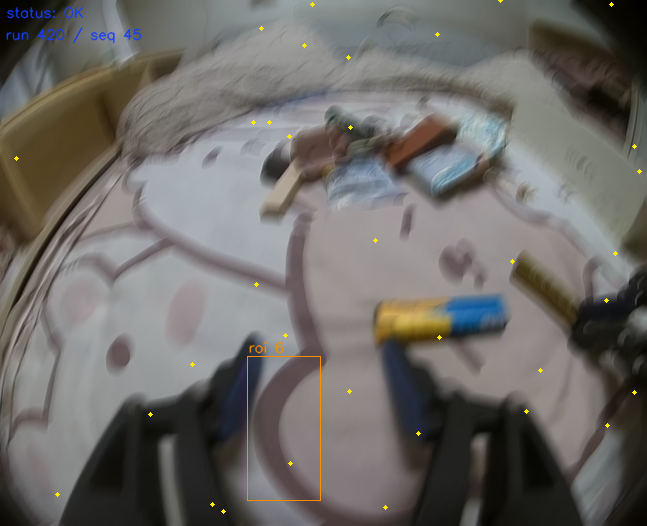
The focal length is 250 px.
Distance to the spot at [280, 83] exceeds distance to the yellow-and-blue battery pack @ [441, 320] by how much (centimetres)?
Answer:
Approximately 34.3 cm.
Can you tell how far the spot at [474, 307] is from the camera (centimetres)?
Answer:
It's about 11.9 cm away.
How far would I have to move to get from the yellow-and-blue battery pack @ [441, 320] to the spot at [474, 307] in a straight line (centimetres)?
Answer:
approx 2.3 cm
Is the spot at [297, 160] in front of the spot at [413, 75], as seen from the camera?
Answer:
yes
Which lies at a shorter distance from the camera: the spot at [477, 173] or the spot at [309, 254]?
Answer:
The spot at [309, 254] is closest.
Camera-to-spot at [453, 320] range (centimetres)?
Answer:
The camera is 11.7 cm from the spot at [453, 320].
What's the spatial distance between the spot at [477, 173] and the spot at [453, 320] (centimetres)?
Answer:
Straight line: 17.7 cm.
